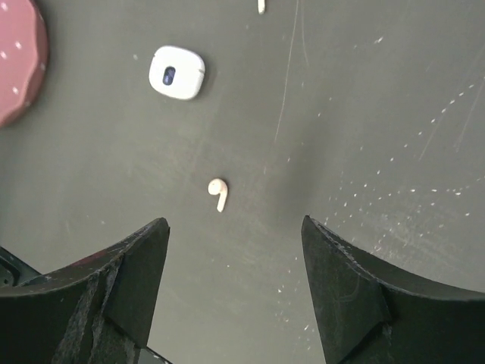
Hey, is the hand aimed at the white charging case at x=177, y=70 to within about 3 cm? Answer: No.
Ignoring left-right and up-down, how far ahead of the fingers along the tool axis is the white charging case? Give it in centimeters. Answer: About 17.8 cm.
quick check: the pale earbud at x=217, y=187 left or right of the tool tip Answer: For the pale earbud at x=217, y=187, it's left.
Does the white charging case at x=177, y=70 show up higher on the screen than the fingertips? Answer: Yes.
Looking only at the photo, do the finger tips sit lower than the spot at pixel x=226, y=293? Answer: No.
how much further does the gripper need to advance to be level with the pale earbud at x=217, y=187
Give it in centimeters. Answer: 10.0 cm along the approach axis.
